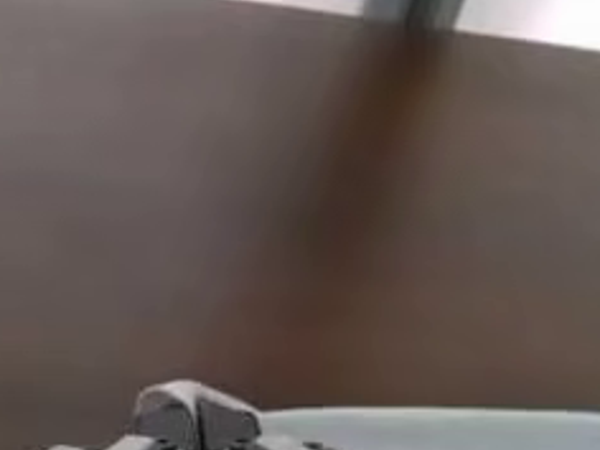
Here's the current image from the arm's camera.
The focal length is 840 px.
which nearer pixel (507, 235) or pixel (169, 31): pixel (507, 235)
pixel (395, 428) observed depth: 0.29 m
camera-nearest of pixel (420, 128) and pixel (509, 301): pixel (509, 301)
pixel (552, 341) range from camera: 0.35 m
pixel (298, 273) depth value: 0.34 m
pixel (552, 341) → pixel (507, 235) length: 0.07 m
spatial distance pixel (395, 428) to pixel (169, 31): 0.30 m
